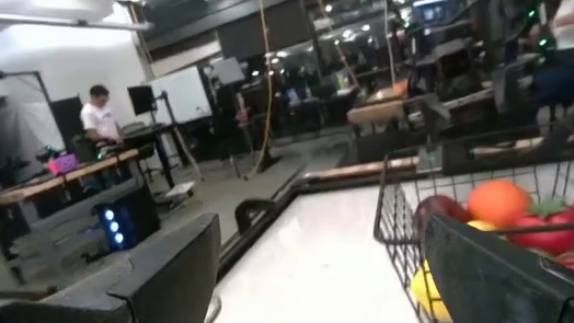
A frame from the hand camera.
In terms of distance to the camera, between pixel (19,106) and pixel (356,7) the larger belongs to pixel (356,7).
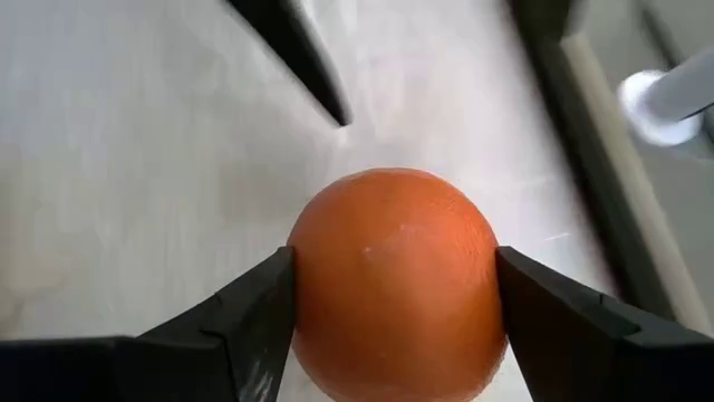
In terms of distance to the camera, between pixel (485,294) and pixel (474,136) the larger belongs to pixel (474,136).
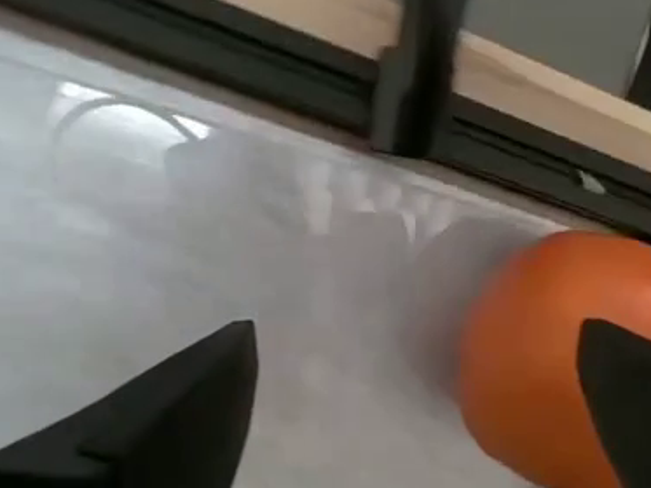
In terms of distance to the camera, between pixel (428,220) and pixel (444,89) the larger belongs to pixel (428,220).
